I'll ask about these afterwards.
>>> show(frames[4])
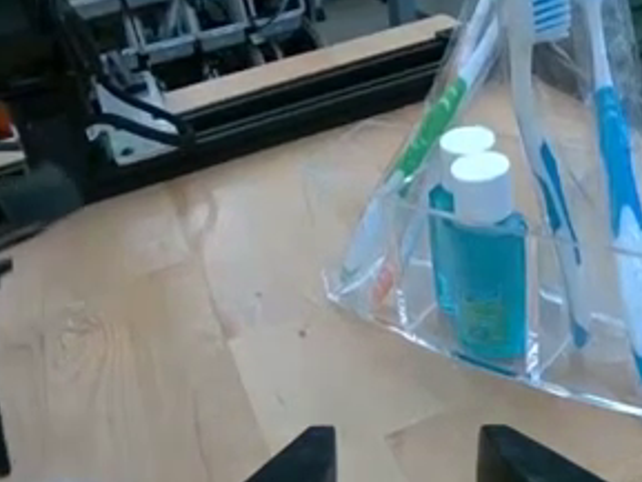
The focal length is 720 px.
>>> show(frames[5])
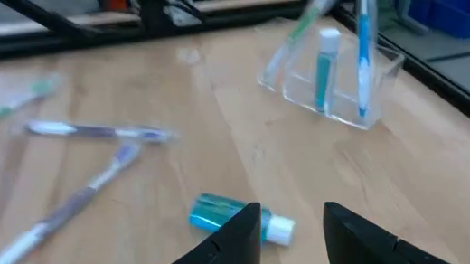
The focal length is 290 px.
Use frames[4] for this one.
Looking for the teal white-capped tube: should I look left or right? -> right
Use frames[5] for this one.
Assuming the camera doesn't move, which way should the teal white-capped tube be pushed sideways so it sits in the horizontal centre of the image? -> left
